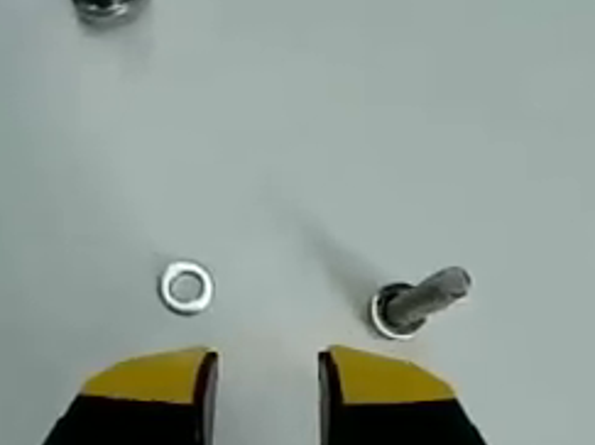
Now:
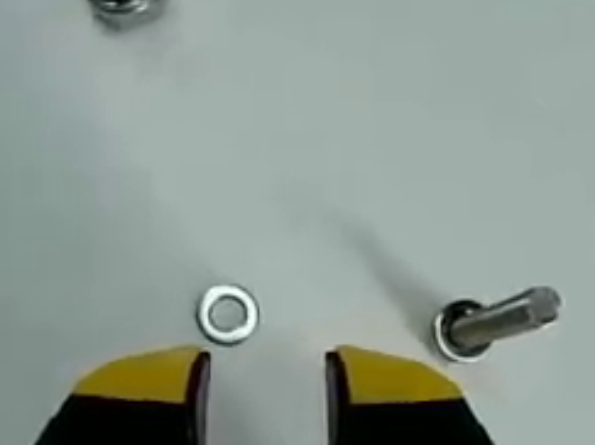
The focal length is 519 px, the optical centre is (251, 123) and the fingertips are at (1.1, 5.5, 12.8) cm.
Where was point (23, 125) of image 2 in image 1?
[10, 118]
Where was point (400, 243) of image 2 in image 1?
[354, 235]
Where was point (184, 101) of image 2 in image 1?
[158, 99]
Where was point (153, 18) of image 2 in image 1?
[131, 20]
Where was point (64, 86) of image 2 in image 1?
[49, 82]
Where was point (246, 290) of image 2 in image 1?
[204, 266]
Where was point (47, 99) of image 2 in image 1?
[33, 93]
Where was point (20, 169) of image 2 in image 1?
[7, 158]
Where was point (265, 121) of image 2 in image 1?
[230, 119]
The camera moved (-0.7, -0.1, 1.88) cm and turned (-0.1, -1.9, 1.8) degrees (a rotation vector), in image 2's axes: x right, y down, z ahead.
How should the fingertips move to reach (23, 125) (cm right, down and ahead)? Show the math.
Match in image 1: (10, 118)
Lens distortion: too large to triangulate
Depth: about 18.6 cm
Right of the camera: about -8.8 cm
Down from the camera: about 0.1 cm
Offset = (right, down, depth) - fingertips = (-8.8, 0.1, 18.6) - (1.1, 5.5, 12.8) = (-9.9, -5.4, 5.8) cm
Would the fingertips close on that exact spot? no
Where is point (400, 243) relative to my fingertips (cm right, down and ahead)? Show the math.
Match in image 1: (354, 235)
Lens distortion: too large to triangulate
Depth: about 16.4 cm
Right of the camera: about 4.9 cm
Down from the camera: about 4.0 cm
Offset = (right, down, depth) - fingertips = (4.9, 4.0, 16.4) - (1.1, 5.5, 12.8) = (3.8, -1.5, 3.6) cm
Would the fingertips close on that exact spot? no
